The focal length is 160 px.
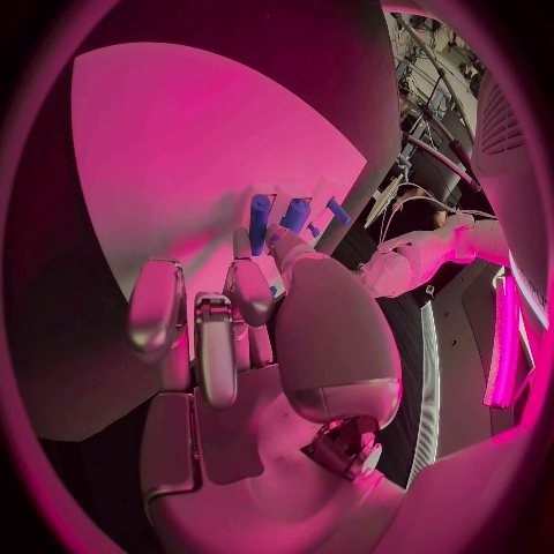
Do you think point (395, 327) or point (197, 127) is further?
point (395, 327)

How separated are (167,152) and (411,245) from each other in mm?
464

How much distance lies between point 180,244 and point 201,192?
37 millimetres

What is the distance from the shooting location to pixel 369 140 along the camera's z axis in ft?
0.684

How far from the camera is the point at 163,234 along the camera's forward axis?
9.0 centimetres

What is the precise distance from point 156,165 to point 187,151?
18 millimetres

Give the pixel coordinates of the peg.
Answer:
(259, 223)

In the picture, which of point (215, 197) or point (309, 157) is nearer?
point (215, 197)

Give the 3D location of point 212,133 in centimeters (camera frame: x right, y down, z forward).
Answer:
(-3.4, -6.6, 7.2)

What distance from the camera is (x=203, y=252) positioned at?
13.1 cm

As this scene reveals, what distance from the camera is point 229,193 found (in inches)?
4.33

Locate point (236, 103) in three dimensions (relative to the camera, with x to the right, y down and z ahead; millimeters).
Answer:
(-21, -80, 68)

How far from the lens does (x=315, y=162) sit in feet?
0.510

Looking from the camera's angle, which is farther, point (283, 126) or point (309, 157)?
point (309, 157)

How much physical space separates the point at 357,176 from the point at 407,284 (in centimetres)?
23.2

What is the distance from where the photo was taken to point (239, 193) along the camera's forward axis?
117 mm

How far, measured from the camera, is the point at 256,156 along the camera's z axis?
10.4 centimetres

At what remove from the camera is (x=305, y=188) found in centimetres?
17.7
